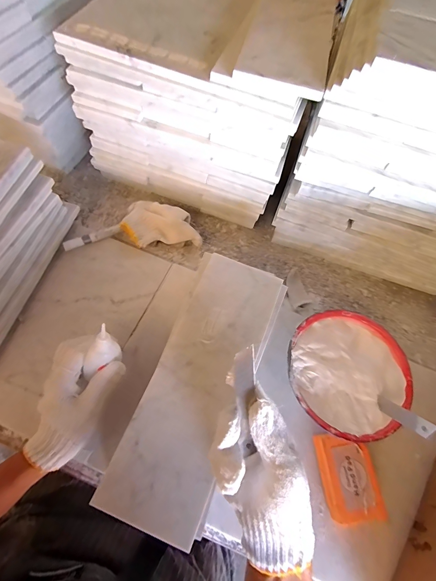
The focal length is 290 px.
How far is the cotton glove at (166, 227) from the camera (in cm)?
50.8
